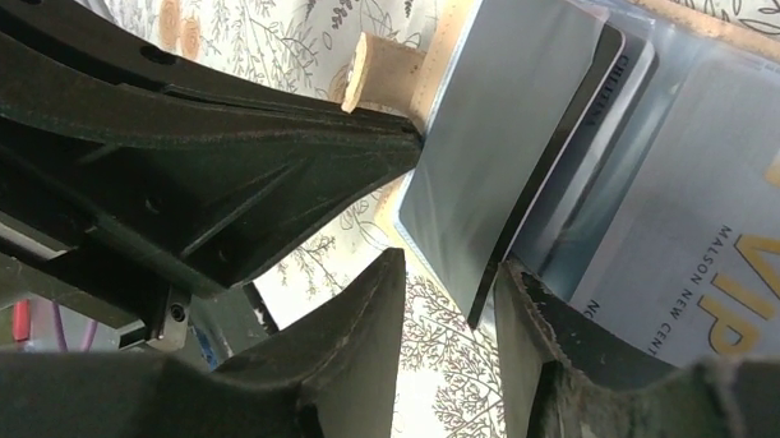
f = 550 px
Suppose the pale VIP card at (x=772, y=253) and the grey card at (x=504, y=124) swapped spots. In the image, which side of the grey card at (x=504, y=124) would the pale VIP card at (x=772, y=253) then be on: left or right? left
If one person said the grey card at (x=504, y=124) is left of the pale VIP card at (x=772, y=253) and another said the pale VIP card at (x=772, y=253) is left of the grey card at (x=504, y=124), which claim would be wrong, the second claim or the first claim? the second claim
